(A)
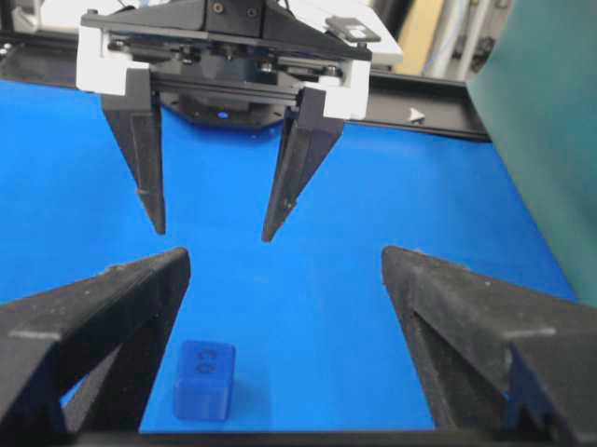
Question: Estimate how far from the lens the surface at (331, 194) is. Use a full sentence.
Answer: The surface at (331, 194) lies at roughly 670 millimetres from the camera.

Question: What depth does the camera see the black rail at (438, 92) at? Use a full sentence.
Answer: From where the picture was taken, the black rail at (438, 92) is about 944 millimetres away.

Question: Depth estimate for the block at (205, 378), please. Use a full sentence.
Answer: Measured from the camera, the block at (205, 378) is 395 millimetres away.

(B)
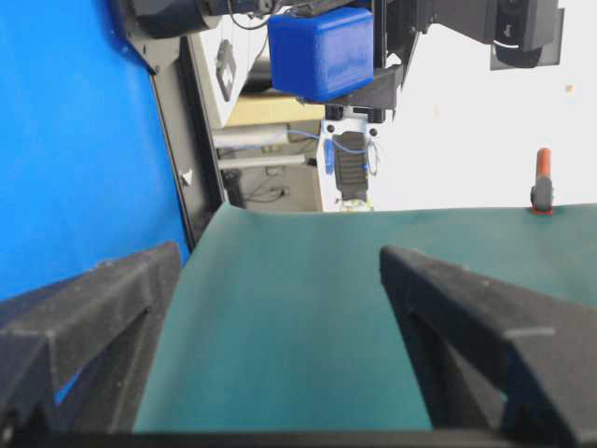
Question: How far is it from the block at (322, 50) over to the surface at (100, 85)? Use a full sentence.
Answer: A string stretched from the block at (322, 50) to the surface at (100, 85) would measure 418 millimetres.

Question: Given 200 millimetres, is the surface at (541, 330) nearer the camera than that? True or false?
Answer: true

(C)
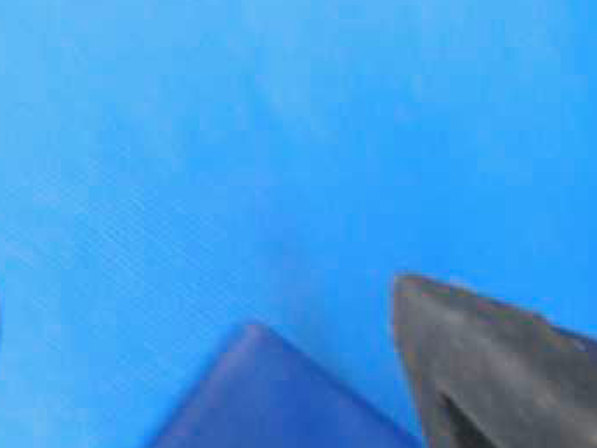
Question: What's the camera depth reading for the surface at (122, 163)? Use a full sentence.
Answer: In this image, the depth of the surface at (122, 163) is roughly 241 millimetres.

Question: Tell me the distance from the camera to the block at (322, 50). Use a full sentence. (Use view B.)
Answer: Relative to the camera, the block at (322, 50) sits at a depth of 292 millimetres.

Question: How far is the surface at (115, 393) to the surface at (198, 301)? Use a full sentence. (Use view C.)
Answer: The surface at (115, 393) and the surface at (198, 301) sit about 25 millimetres from each other.

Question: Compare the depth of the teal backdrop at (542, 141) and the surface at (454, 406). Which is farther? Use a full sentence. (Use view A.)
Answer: For the teal backdrop at (542, 141) versus the surface at (454, 406), the deeper object is the teal backdrop at (542, 141).

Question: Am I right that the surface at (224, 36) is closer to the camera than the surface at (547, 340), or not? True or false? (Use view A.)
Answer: false

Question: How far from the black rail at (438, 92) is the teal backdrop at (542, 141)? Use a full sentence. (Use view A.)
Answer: The real-world distance between the teal backdrop at (542, 141) and the black rail at (438, 92) is approximately 266 millimetres.

